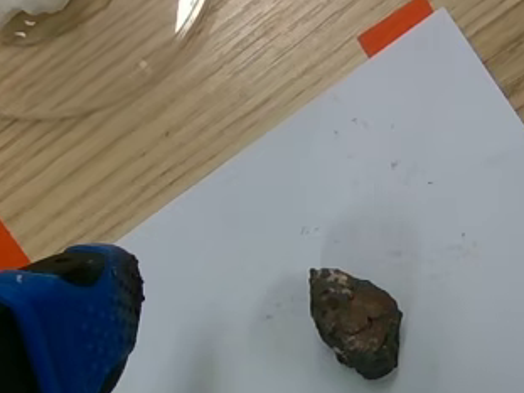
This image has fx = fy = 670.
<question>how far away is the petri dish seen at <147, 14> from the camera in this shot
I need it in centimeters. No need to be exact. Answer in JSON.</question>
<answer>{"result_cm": 16}</answer>
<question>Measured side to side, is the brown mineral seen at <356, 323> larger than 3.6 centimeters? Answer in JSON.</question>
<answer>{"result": false}</answer>
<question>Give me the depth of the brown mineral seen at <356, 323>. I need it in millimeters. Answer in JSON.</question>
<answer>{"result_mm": 144}</answer>
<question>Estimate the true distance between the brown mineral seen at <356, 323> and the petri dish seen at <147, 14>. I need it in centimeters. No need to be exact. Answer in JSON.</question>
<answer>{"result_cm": 9}</answer>
